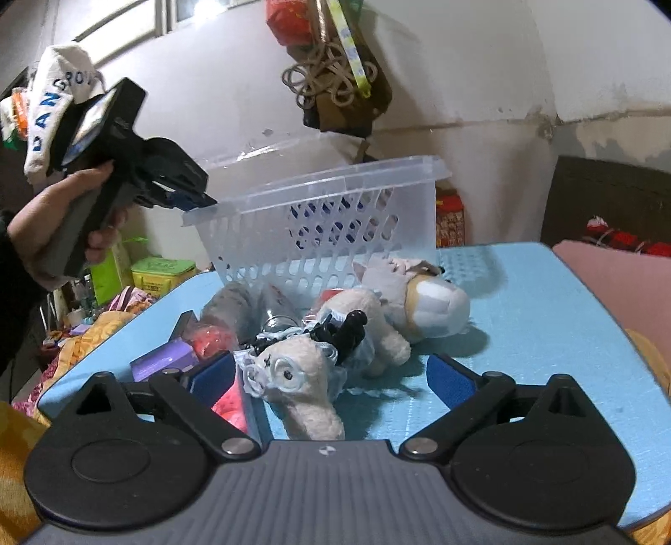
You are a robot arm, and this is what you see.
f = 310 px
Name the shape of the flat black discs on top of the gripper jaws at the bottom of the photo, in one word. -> Round
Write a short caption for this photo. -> Grippers around a table of soft toys
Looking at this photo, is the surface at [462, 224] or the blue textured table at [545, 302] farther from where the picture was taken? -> the surface at [462, 224]
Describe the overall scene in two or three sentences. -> A pale plastic basket stands on a light blue tabletop with a pile of plush toys and other small items in front of it. Black gripper jaws with blue pads reach in from the bottom edge, and a hand on the left holds a dark handheld gripper device near the basket. Behind the table are worn, light-coloured walls with bags hanging on them.
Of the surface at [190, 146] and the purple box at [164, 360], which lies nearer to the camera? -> the purple box at [164, 360]
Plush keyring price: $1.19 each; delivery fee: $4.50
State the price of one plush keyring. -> One plush keyring costs $1.19.
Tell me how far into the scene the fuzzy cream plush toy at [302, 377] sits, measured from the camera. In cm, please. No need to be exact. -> roughly 14 cm
